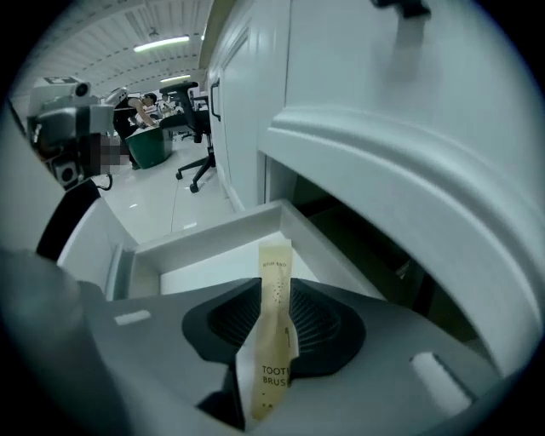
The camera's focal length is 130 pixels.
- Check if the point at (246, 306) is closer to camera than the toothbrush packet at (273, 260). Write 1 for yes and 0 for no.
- 1
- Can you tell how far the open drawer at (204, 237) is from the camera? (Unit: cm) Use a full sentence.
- The open drawer at (204, 237) lies at roughly 16.2 centimetres from the camera.
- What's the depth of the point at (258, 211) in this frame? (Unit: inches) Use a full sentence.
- The point at (258, 211) is at a depth of 7.3 inches.
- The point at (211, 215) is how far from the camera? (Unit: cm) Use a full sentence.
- In this image, the depth of the point at (211, 215) is roughly 69.9 centimetres.
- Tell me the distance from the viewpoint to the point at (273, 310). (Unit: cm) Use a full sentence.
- The point at (273, 310) has a depth from the camera of 13.5 centimetres.
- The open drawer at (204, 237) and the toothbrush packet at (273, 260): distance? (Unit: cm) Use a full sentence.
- A straight line from the open drawer at (204, 237) to the toothbrush packet at (273, 260) would be 10.1 centimetres long.
